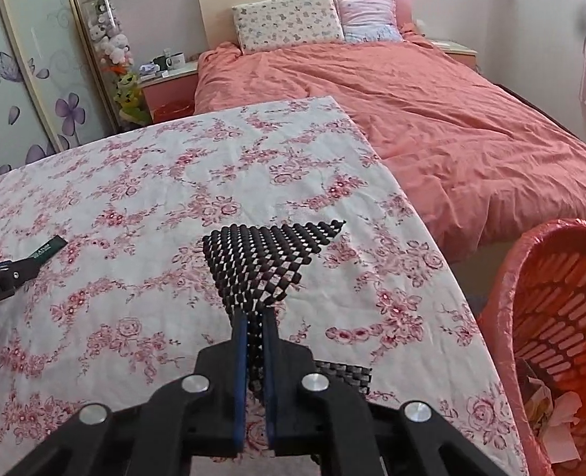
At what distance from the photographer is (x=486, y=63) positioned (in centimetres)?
233.8

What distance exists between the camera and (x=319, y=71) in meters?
1.408

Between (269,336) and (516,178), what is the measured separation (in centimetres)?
83.3

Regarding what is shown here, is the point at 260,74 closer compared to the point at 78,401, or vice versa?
the point at 78,401

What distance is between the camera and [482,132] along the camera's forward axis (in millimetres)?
886

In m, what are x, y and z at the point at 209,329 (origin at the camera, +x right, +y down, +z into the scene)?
(-0.049, 0.055, 0.187)

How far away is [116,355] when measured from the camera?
173mm

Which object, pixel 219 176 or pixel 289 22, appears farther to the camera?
pixel 289 22

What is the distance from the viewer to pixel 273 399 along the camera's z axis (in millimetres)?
75

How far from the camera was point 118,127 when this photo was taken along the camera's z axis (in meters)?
2.218

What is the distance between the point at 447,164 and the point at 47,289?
806mm

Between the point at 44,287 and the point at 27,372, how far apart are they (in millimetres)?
83

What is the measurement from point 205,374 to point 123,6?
2.576 meters

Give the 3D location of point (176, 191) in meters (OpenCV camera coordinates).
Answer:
(-0.109, -0.045, 0.296)

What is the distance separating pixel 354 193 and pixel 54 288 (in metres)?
0.263

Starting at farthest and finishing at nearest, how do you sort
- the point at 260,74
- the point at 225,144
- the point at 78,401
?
the point at 260,74 → the point at 225,144 → the point at 78,401

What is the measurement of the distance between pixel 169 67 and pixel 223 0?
598 mm

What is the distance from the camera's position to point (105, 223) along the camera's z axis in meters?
0.271

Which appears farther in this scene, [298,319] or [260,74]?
[260,74]

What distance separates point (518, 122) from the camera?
0.940m

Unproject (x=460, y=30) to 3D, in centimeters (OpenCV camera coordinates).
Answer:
(148.1, -174.3, 212.9)

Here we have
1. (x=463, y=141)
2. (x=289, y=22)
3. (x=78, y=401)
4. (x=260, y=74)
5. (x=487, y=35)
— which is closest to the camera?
(x=78, y=401)

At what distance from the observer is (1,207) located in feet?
1.072
